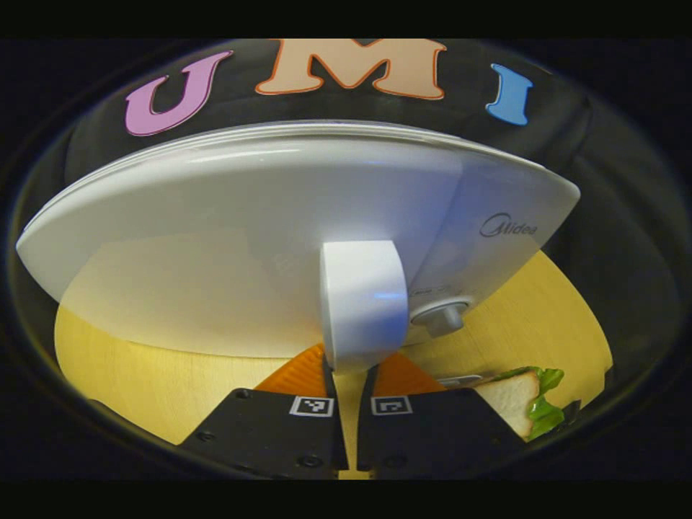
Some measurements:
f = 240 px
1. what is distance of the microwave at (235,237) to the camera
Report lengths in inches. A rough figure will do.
Approx. 3 in.
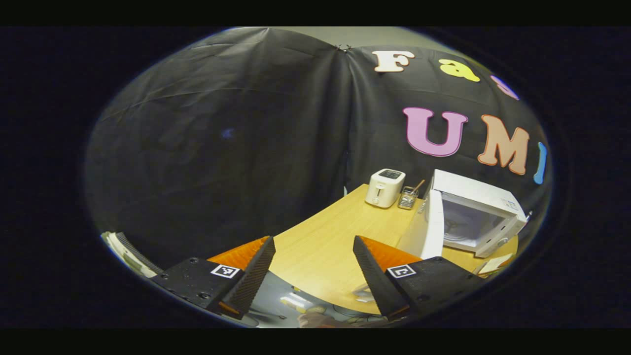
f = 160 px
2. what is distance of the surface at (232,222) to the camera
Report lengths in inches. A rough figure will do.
Approx. 22 in.
